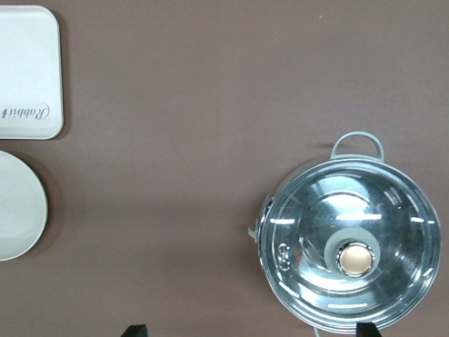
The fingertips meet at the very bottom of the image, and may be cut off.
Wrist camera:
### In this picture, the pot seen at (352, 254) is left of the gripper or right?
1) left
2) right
2

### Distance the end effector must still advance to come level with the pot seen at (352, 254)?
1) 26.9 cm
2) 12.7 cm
1

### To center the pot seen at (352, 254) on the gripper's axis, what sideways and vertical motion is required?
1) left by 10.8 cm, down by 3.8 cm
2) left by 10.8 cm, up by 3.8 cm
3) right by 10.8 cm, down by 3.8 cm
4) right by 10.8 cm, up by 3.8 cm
3

